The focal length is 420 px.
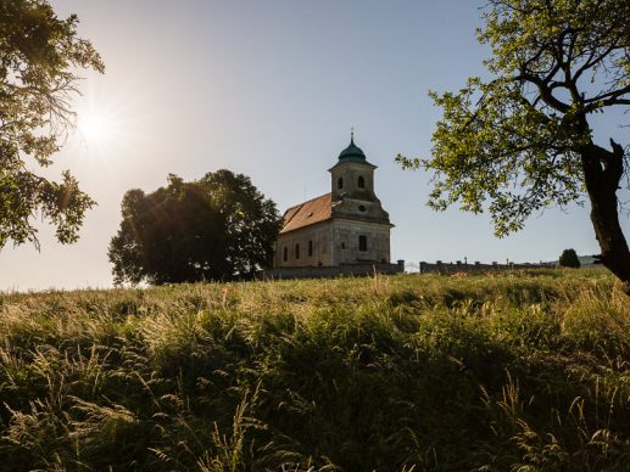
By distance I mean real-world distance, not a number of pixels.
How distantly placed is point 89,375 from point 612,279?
1603cm

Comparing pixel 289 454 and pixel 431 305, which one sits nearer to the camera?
pixel 289 454

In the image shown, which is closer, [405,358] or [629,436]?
[629,436]

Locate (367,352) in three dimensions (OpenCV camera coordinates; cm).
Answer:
(78, 176, 644)

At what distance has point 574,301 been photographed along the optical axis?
9378mm

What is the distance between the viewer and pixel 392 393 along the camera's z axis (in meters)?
5.43

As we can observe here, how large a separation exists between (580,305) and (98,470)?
8.37 meters

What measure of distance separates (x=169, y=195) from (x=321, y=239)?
18263 millimetres

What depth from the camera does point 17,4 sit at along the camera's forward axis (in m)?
6.94

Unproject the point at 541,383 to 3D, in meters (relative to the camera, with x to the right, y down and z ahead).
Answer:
(2.94, 1.93, 5.66)

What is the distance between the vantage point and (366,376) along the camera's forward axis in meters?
5.70

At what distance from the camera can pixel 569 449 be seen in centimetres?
466

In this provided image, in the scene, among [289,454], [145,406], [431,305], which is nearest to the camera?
[289,454]

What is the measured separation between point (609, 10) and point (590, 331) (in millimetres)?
4971

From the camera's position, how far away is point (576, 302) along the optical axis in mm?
8831

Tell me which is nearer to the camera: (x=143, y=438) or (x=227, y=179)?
(x=143, y=438)

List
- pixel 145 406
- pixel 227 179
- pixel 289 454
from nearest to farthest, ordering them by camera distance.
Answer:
pixel 289 454 → pixel 145 406 → pixel 227 179

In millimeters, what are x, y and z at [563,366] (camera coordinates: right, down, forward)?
(3448, 1824, 6070)

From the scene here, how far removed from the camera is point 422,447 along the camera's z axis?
15.6 ft

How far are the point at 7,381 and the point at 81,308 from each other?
17.2 ft

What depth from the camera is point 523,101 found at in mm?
6869

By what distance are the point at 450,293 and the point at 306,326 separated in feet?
19.6

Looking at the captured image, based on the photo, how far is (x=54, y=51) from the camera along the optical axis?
25.2 feet
